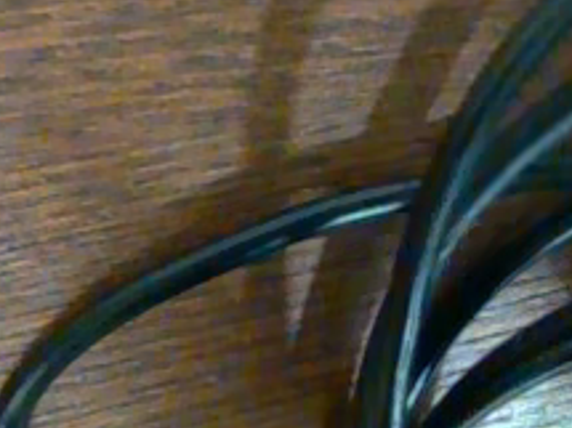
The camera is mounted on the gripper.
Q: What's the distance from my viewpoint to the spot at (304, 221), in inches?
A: 3.3 inches
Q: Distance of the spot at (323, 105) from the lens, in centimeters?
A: 8.3 centimeters
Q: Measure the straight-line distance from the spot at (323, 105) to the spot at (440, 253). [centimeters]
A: 1.8 centimeters
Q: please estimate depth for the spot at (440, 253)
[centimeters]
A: 8.1 centimeters
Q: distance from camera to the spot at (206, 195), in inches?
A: 3.3 inches
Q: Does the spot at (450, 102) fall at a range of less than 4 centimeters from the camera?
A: No
